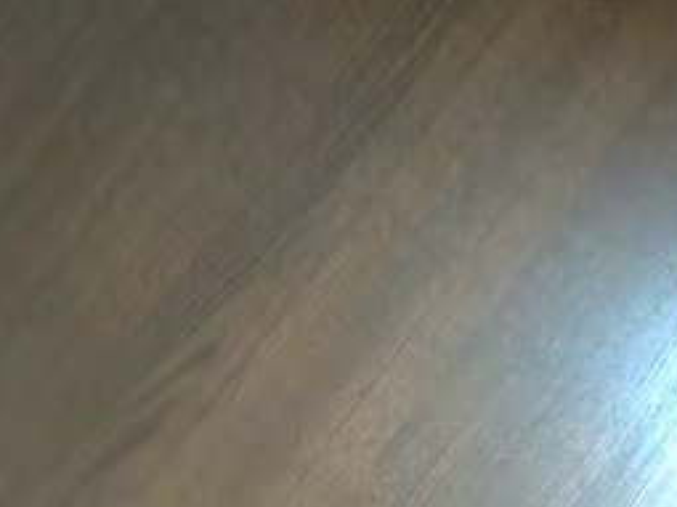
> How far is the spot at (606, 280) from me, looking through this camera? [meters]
0.444 meters or so.
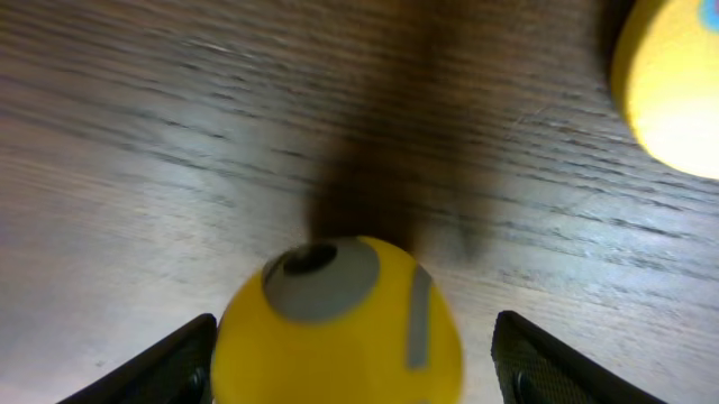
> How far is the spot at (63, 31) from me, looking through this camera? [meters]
0.082 meters or so.
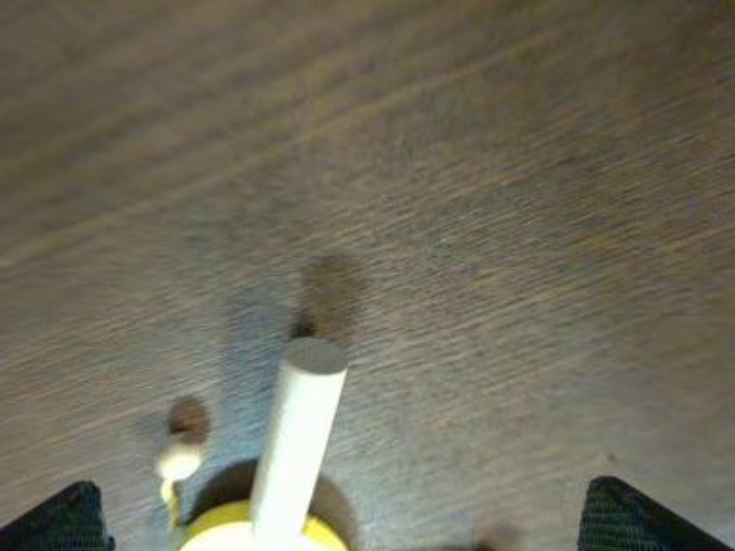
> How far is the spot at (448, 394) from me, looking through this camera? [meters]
0.161 meters or so.
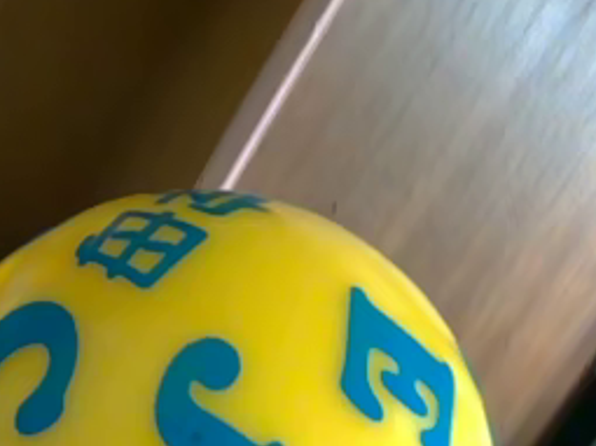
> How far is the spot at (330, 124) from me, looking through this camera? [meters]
0.298 meters or so.
